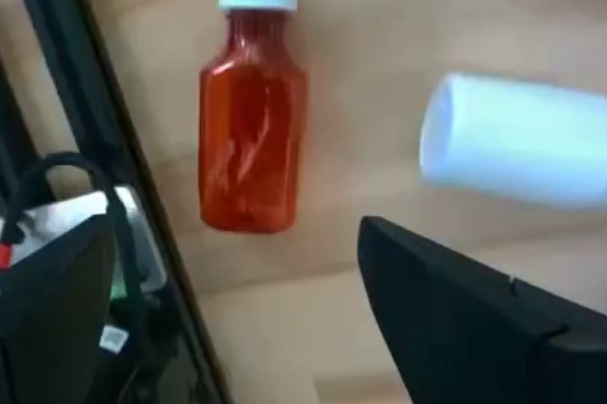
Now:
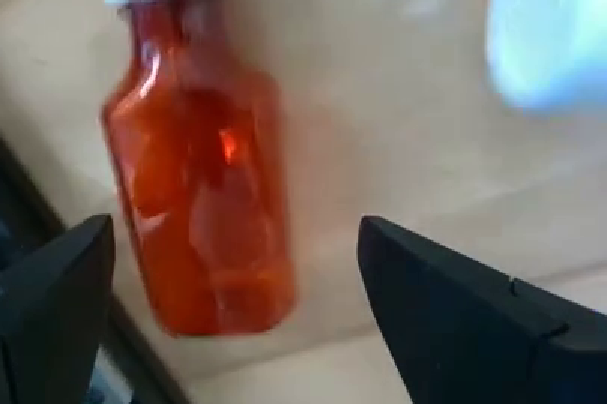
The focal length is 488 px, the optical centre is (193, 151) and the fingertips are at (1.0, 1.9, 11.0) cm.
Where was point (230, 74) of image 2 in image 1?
[285, 67]
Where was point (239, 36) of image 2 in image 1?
[292, 46]
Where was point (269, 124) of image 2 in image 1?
[301, 104]
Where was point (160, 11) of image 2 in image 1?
[248, 21]
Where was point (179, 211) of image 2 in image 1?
[234, 145]
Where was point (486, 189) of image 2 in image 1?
[413, 185]
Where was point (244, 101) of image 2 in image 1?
[290, 85]
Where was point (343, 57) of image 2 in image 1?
[352, 72]
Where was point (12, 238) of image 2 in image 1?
[119, 151]
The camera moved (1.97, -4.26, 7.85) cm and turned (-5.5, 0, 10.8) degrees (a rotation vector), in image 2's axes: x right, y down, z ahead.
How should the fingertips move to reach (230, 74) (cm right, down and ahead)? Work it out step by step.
Match in image 1: (285, 67)
Lens distortion: small
With the camera's turn undone = (285, 67) rotated by (5.5, 0, -10.8) degrees = (265, 2)
Disparity in y = 2 - 74 = -72 px
Pixels from centre = 2 - 151 = -149 px
Depth = (focal length · move down - pixels from centre · move ahead) / disparity = (488 · (-4.26) - (-149) · 7.85) / (-72) = (-2078.88 - (-1169.65)) / (-72) = -909.23 / (-72) = 12.6 cm
Right of the camera = (x - centre x) · depth / focal length = (230 - 193) · 12.6 / 488 = 1.0 cm
Down from the camera = (y - centre y) · depth / focal length = (74 - 151) · 12.6 / 488 = -2.0 cm
Offset = (right, down, depth) - fingertips = (1.0, -2.0, 12.6) - (1.0, 1.9, 11.0) = (0.0, -3.9, 1.6) cm
Would the fingertips close on that exact spot? no
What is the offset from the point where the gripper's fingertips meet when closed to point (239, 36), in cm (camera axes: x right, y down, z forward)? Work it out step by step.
Match in image 1: (292, 46)
Lens distortion: small
With the camera's turn undone = (292, 46) rotated by (5.5, 0, -10.8) degrees = (268, -21)
Disparity in y = -21 - 36 = -57 px
Pixels from centre = -21 - 151 = -172 px
Depth = (focal length · move down - pixels from centre · move ahead) / disparity = (488 · (-4.26) - (-172) · 7.85) / (-57) = (-2078.88 - (-1350.2)) / (-57) = -728.68 / (-57) = 12.8 cm
Right of the camera = (x - centre x) · depth / focal length = (239 - 193) · 12.8 / 488 = 1.2 cm
Down from the camera = (y - centre y) · depth / focal length = (36 - 151) · 12.8 / 488 = -3.0 cm
Offset = (right, down, depth) - fingertips = (1.2, -3.0, 12.8) - (1.0, 1.9, 11.0) = (0.2, -4.9, 1.8) cm
Would the fingertips close on that exact spot? no
